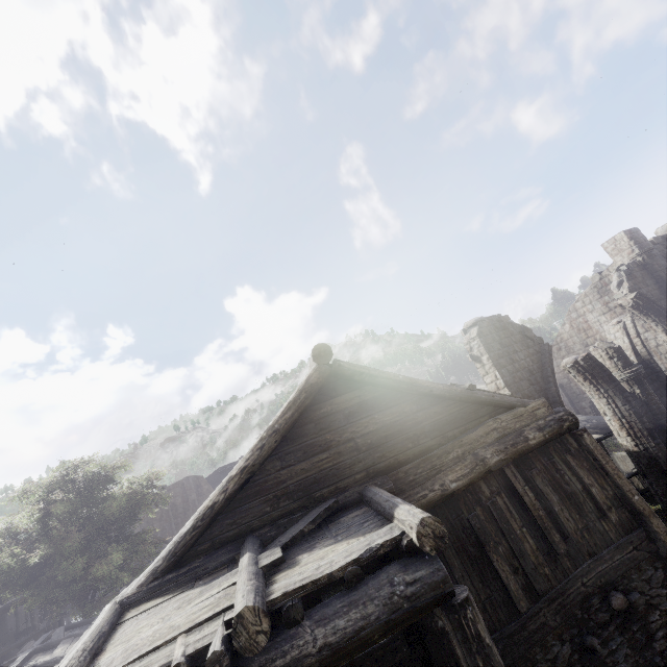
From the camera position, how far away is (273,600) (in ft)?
12.7

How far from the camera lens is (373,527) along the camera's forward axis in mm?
4875

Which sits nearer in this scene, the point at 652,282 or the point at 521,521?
the point at 521,521

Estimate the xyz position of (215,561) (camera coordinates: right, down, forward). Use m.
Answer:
(-1.97, 3.79, 5.55)

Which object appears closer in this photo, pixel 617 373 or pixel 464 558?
pixel 464 558

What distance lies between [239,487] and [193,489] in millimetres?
62725

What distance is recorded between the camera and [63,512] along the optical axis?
1844 centimetres

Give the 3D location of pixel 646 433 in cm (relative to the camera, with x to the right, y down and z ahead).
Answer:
(1142, 363, 1216)

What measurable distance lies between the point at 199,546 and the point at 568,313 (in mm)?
25929

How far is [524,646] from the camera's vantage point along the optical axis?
18.0 ft

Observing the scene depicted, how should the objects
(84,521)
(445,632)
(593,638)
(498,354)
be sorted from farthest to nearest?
(84,521) > (498,354) > (593,638) > (445,632)

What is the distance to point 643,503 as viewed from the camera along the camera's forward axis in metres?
6.64

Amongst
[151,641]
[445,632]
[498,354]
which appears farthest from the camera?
[498,354]

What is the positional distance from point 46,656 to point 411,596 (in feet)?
54.3

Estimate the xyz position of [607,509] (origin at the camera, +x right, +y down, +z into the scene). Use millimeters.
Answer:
(5431, 3486, 6621)

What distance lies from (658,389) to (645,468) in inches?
156

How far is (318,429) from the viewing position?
260 inches

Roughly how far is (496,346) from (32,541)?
2493 cm

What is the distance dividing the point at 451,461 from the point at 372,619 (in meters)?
3.65

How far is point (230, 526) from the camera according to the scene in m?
5.88

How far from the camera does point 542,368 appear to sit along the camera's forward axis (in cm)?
1184

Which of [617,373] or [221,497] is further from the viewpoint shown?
[617,373]

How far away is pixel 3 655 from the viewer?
69.4ft
